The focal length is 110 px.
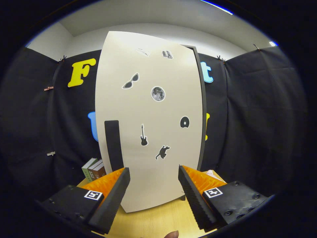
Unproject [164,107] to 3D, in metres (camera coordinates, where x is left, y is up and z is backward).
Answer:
(-0.016, 0.037, -0.312)

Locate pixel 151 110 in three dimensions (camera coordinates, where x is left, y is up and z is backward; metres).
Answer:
(0.020, 0.025, -0.294)

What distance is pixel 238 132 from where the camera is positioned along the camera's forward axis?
87.7 centimetres

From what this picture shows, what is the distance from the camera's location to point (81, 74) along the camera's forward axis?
2.203ft

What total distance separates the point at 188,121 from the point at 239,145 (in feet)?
3.069

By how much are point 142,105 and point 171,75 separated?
0.152 metres

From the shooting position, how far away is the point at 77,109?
0.677m

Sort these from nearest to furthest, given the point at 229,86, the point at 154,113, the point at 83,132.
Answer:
1. the point at 154,113
2. the point at 83,132
3. the point at 229,86

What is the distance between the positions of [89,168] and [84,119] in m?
0.462

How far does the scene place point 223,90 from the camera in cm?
98.4

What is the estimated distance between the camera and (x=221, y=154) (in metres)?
1.063

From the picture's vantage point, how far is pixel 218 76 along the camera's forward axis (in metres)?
0.965

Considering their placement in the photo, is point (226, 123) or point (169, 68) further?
point (226, 123)

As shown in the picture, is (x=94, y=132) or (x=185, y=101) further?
(x=94, y=132)

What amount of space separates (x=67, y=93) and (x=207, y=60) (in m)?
1.423

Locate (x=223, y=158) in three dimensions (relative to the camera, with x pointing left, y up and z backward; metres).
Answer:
(-0.770, -0.520, -1.035)

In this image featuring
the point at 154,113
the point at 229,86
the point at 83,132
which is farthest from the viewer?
the point at 229,86

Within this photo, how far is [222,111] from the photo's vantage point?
1003 mm

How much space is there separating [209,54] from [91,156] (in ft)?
5.589

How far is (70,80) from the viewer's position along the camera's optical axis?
64.8 cm

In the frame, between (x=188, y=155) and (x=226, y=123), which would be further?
(x=226, y=123)

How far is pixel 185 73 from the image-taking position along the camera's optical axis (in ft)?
1.125

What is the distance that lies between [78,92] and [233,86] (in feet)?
4.821
